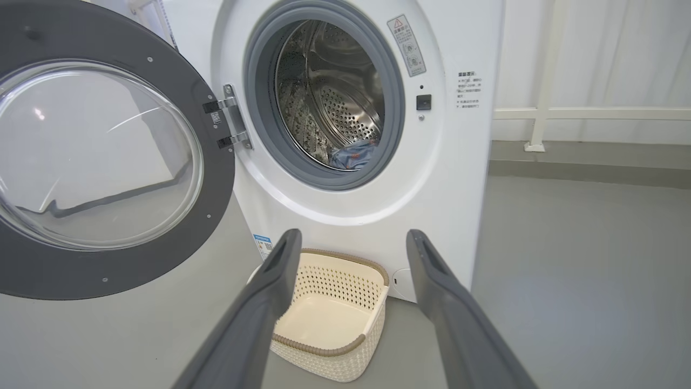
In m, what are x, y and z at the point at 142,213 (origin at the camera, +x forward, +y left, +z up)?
(0.419, 0.329, -0.032)

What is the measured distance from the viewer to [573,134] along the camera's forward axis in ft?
3.248

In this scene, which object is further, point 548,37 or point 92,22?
point 548,37

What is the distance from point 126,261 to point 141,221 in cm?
6.9

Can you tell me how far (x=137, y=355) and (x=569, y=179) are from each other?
1.411 metres

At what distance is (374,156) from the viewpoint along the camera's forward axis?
17.51 inches

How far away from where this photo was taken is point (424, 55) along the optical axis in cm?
34.2

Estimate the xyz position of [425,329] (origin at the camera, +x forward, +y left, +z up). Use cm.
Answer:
(52.4, -16.0, -27.1)

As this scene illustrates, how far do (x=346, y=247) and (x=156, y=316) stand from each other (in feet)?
1.780

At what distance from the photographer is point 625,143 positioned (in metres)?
0.941

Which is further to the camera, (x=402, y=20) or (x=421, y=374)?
(x=421, y=374)

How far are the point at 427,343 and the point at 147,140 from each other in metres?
0.601

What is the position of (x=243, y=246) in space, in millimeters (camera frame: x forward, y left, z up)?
(883, 344, -176)

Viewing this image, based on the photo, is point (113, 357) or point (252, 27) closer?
point (252, 27)

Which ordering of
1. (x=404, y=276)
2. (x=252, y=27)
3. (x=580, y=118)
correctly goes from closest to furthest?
(x=252, y=27), (x=404, y=276), (x=580, y=118)

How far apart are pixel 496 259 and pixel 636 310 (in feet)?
0.867

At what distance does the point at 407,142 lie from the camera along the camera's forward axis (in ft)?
1.354

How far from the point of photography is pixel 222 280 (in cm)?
75.1

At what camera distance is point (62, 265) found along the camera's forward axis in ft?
1.161

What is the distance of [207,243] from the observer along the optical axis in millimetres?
912

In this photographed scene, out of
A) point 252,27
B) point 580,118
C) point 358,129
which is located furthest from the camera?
point 580,118

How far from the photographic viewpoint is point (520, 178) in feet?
3.282

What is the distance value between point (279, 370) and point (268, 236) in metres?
0.298
